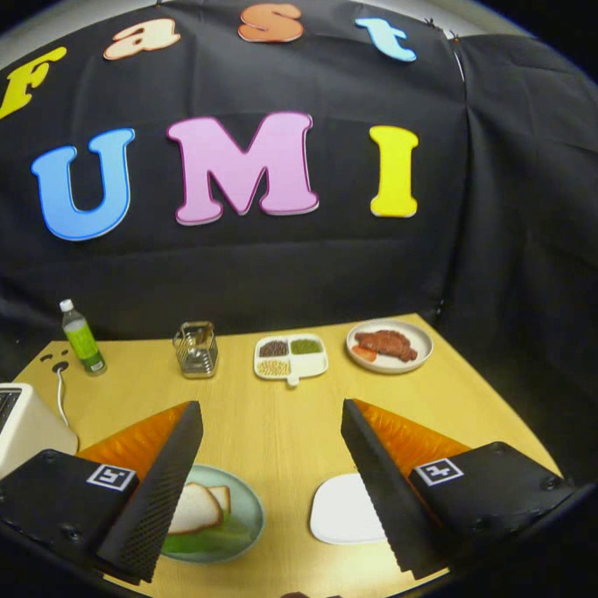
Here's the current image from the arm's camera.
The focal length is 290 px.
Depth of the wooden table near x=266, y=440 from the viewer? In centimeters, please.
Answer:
41.4 centimeters
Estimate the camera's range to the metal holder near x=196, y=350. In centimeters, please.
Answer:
58.1 centimeters
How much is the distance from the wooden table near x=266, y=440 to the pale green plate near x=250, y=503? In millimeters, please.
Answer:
142 millimeters
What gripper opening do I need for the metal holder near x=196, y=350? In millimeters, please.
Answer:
92 millimeters
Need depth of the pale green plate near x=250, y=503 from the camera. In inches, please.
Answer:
11.0 inches
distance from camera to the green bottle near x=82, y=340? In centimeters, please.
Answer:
55.5 centimeters
